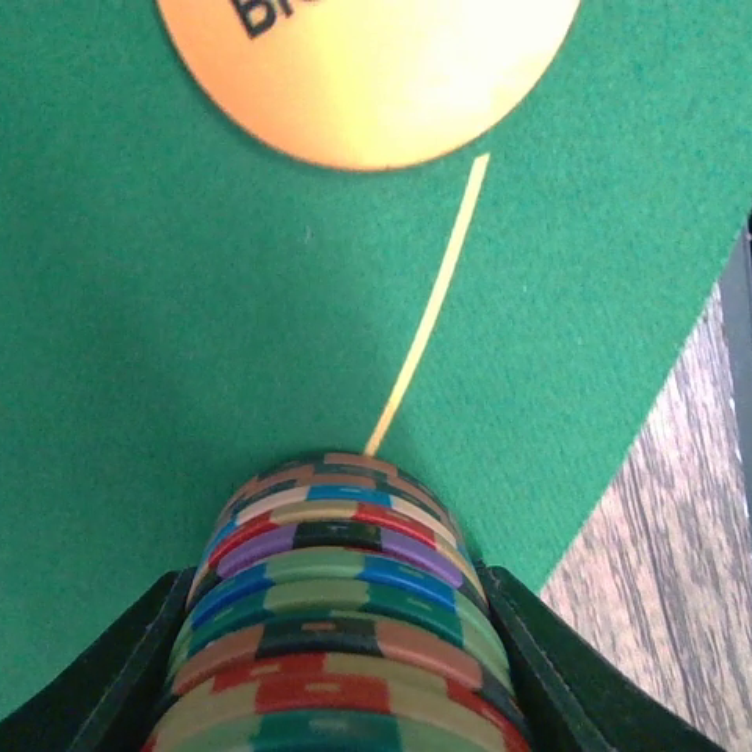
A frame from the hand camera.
forward distance from fingertips along the approach axis to the orange disc @ (353, 85) - 0.7 cm
end effector line-up move for the orange disc @ (353, 85) - 0.2 cm to the right and 7.3 cm up
